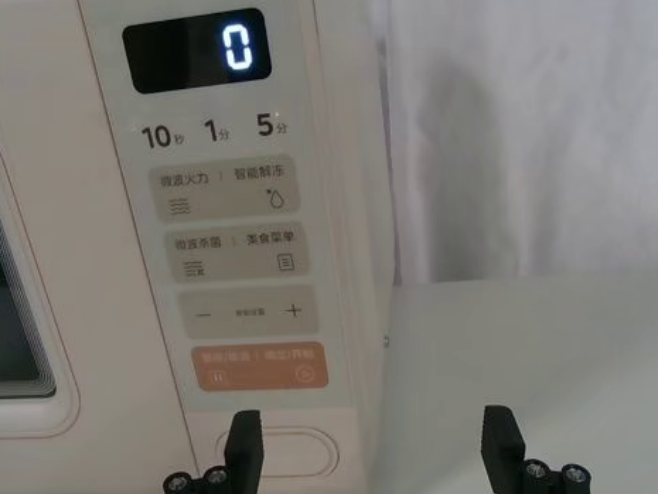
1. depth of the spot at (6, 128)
21.8 cm
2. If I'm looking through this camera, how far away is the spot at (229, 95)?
20.0 cm
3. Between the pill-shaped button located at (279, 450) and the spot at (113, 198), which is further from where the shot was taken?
The pill-shaped button located at (279, 450)
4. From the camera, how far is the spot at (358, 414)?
24.7 cm
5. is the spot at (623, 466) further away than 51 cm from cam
No
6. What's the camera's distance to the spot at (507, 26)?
49.1 cm
